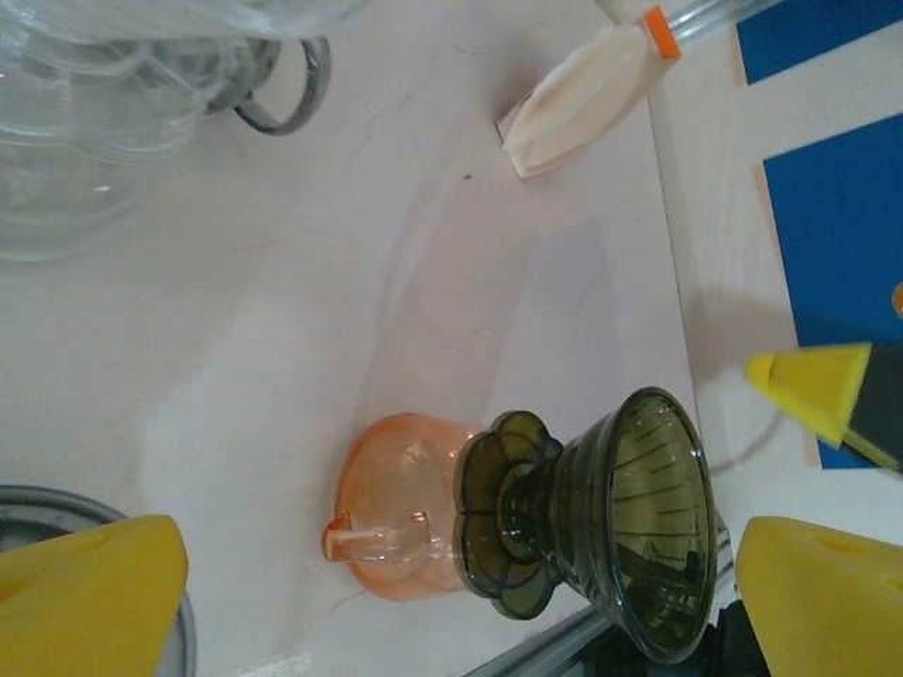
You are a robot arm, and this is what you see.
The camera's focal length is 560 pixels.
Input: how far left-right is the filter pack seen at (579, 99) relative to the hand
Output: Best guess: 4.0 in right.
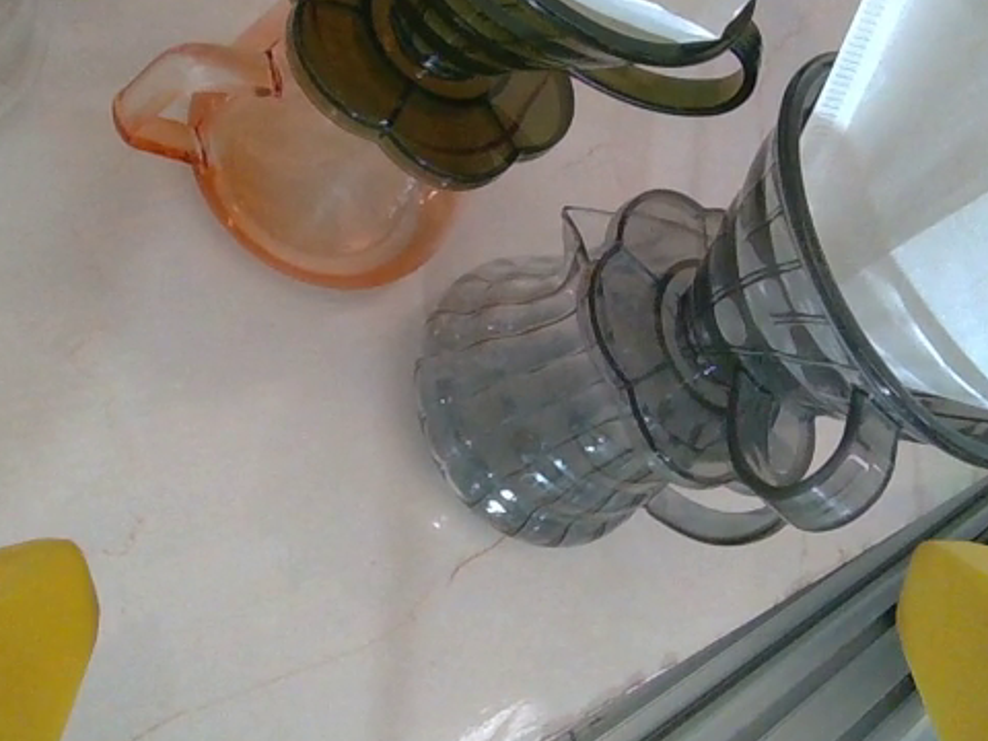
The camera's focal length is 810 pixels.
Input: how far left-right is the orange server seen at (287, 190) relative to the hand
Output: Best guess: 2.8 in left.
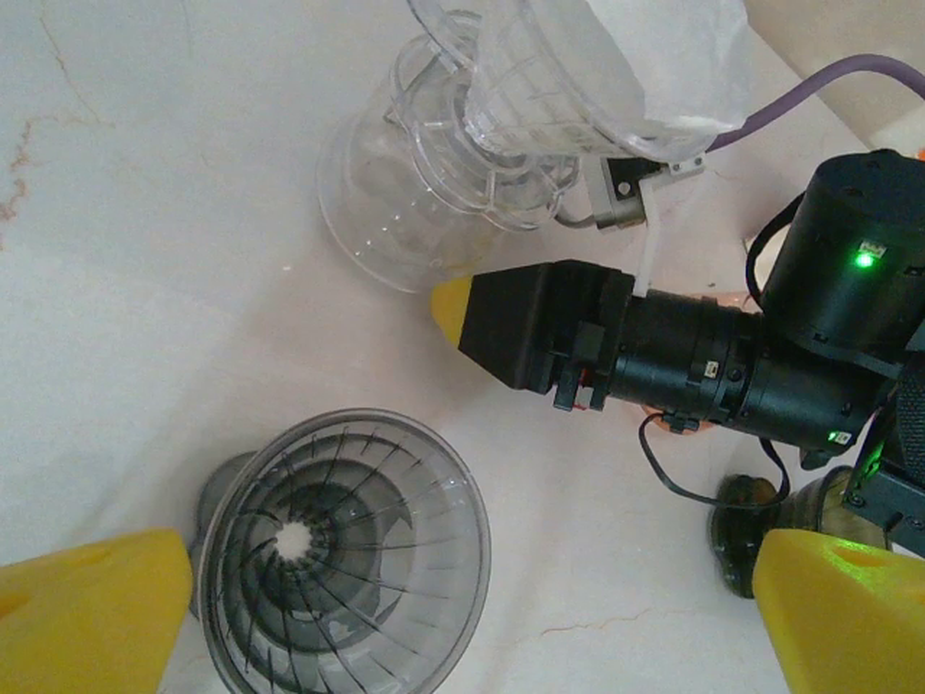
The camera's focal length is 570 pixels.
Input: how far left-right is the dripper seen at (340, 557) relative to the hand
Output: Best guess: 2.3 in left.
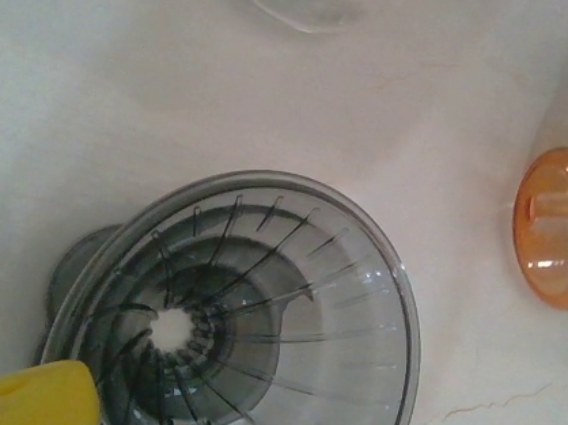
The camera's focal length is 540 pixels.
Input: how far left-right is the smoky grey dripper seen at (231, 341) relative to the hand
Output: Best guess: 1.9 in left.
